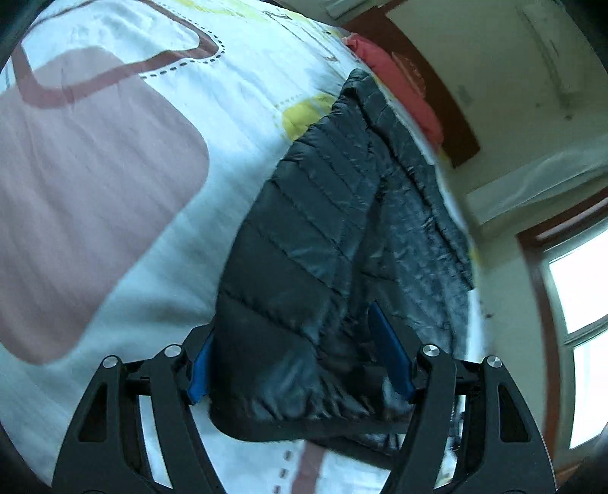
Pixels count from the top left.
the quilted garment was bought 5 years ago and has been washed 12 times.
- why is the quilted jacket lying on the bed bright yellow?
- it isn't yellow, the quilted jacket is a dark, nearly black colour.
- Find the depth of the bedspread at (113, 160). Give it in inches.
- Approx. 3.7 inches
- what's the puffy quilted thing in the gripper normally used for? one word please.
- warmth
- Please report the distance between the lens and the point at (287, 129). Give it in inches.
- Approx. 8.4 inches
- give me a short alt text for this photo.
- gripper holding a quilted garment on a bed
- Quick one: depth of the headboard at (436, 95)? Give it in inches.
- Approx. 54.5 inches
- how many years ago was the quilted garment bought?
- it was bought 5 years ago.
